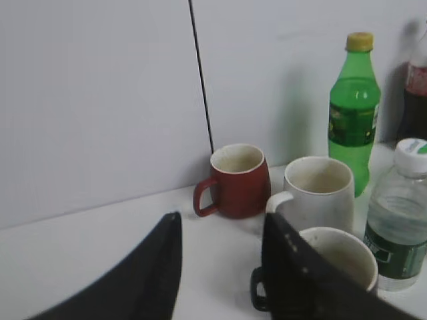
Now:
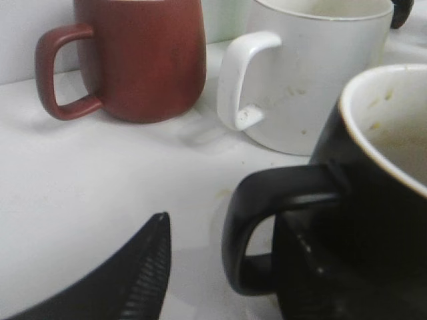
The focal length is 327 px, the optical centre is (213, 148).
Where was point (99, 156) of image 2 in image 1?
[214, 234]
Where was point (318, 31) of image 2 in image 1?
[307, 197]
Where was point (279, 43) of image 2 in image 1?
[293, 198]
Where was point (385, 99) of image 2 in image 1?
[315, 239]
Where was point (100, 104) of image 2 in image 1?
[217, 208]
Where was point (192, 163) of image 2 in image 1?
[254, 244]
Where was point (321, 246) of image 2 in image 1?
on the gripper
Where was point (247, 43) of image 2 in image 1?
[276, 198]
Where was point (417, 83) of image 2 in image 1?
[328, 233]
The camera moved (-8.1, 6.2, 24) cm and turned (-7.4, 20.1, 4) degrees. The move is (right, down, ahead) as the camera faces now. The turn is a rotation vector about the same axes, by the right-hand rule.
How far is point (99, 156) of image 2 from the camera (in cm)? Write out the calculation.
In image 1: (214, 234)
Lens distortion: small
With the camera's turn undone = (214, 234) rotated by (7.4, -20.1, -4) degrees = (101, 197)
Disparity in y = 197 − 156 = 41 px
Pixels from centre = 197 − 148 = 49 px
Depth = (focal length × move down − pixels from centre × move ahead) ÷ disparity = (327 × 6.2 − 49 × 24) ÷ 41 = (2027.4 − 1176) ÷ 41 = 851.4 ÷ 41 = 20.8 cm
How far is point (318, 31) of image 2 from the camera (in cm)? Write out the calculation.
In image 1: (307, 197)
Lens distortion: small
With the camera's turn undone = (307, 197) rotated by (7.4, -20.1, -4) degrees = (191, 151)
Disparity in x = 191 − 318 = -127 px
Pixels from centre = 191 − 213 = -22 px
Depth = (focal length × move right − pixels from centre × move ahead) ÷ disparity = (327 × (-8.1) − (-22) × 24) ÷ (-127) = (-2648.7 − (-528)) ÷ (-127) = -2120.7 ÷ (-127) = 16.7 cm
